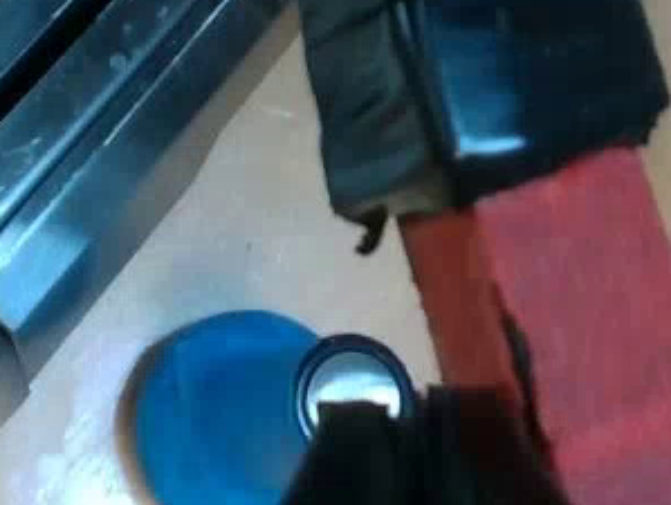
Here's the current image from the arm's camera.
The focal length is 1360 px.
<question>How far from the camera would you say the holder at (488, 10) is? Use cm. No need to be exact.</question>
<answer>Maybe 10 cm.</answer>
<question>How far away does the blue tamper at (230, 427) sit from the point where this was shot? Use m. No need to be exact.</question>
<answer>Looks like 0.27 m.</answer>
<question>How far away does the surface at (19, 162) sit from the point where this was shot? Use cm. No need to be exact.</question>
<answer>I'd estimate 24 cm.</answer>
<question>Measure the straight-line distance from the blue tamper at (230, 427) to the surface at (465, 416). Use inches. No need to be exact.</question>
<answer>Roughly 7 in.</answer>
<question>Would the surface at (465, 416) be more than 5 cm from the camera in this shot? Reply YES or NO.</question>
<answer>YES</answer>
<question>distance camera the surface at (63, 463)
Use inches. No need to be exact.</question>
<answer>Around 11 in.</answer>
